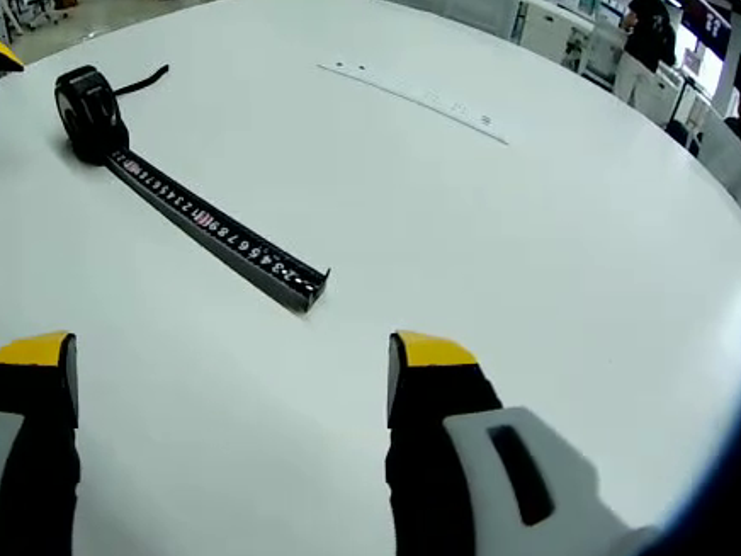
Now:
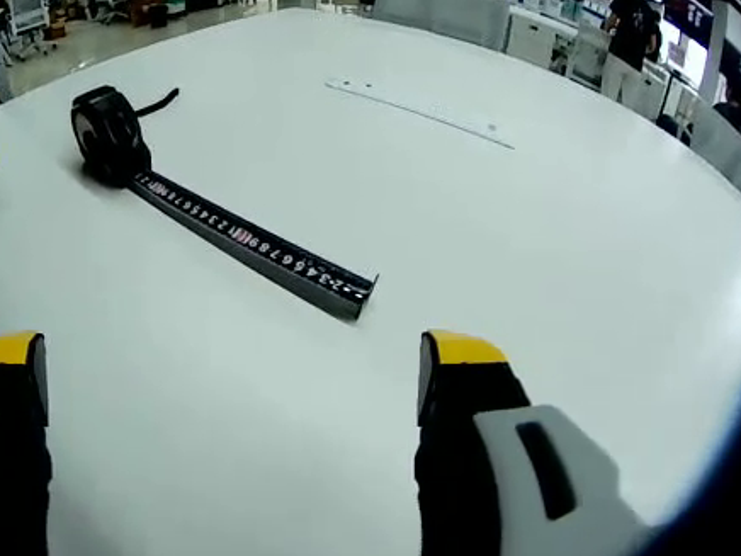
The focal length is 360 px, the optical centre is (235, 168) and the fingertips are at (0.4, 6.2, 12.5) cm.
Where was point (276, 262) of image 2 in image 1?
[232, 248]
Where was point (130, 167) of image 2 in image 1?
[107, 145]
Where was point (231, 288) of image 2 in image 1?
[189, 271]
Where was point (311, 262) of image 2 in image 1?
[267, 250]
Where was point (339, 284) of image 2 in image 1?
[291, 275]
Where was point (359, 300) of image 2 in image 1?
[309, 292]
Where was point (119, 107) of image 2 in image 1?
[97, 88]
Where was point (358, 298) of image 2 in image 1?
[308, 290]
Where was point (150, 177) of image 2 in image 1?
[126, 156]
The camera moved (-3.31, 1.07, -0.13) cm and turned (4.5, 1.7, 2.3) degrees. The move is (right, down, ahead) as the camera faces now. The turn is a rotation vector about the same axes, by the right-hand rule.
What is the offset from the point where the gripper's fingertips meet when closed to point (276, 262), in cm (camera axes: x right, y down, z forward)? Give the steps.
Same point in image 1: (232, 248)
Lens distortion: small
Without the rotation = (232, 248) rotated by (-4.5, -1.7, -2.3) degrees = (225, 279)
Parallax in x = 225 - 276 = -51 px
Pixels from centre = 225 - 235 = -10 px
Depth = (focal length · move right - pixels from centre · move ahead) / parallax = (360 · (-3.31) - (-10) · (-0.13)) / (-51) = (-1191.6 - 1.3) / (-51) = -1192.9 / (-51) = 23.4 cm
Right of the camera ≈ 2.7 cm
Down from the camera ≈ 6.3 cm
Offset = (right, down, depth) - fingertips = (2.7, 6.3, 23.4) - (0.4, 6.2, 12.5) = (2.3, 0.1, 10.9) cm
Between the fingers? no
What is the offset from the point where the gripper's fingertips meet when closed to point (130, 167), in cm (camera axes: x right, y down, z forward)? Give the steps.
Same point in image 1: (107, 145)
Lens distortion: too large to triangulate
Depth by eye ≈ 32.8 cm
Right of the camera ≈ -9.9 cm
Down from the camera ≈ -0.1 cm
Offset = (right, down, depth) - fingertips = (-9.9, -0.1, 32.8) - (0.4, 6.2, 12.5) = (-10.3, -6.3, 20.3) cm
Between the fingers? no
